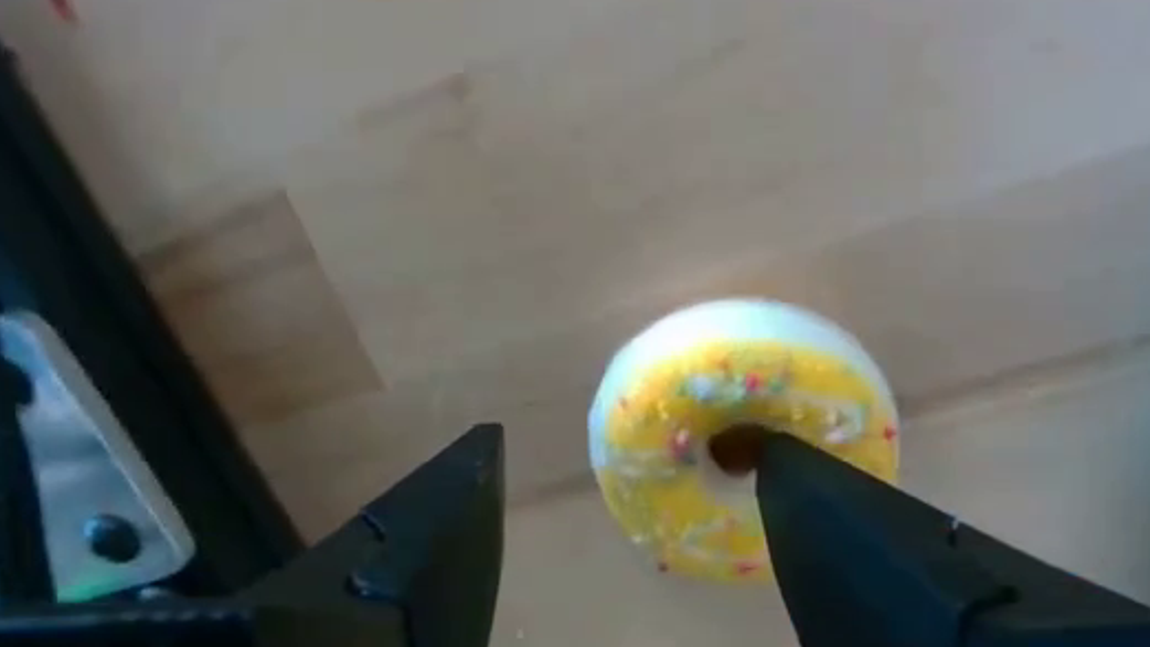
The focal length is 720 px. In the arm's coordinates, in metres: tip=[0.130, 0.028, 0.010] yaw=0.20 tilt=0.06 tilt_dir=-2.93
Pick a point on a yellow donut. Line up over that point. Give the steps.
Yellow donut: at (740, 462)
Going straight down, the gripper lands at: (642, 459)
Error right in the picture: about 0.015 m
Error up in the picture: about 0.000 m
Picture right, in the arm's axes = (cos(yaw), sin(yaw)) = (cos(0.20), sin(0.20)) = (0.980, 0.199)
Picture up, in the arm's axes = (-sin(yaw), cos(yaw)) = (-0.199, 0.980)
Move = error right * picture right + error up * picture up = 0.015 * (0.980, 0.199) + 0.000 * (-0.199, 0.980) = (0.015, 0.003) m
New position = tip + move = (0.130, 0.028) + (0.015, 0.003) = (0.145, 0.031) m
Distance to move = sqrt(0.015^2 + 0.003^2) = 0.015 m
Lined up before the move (within 0.02 m)? 0.015 < 0.02, so yes
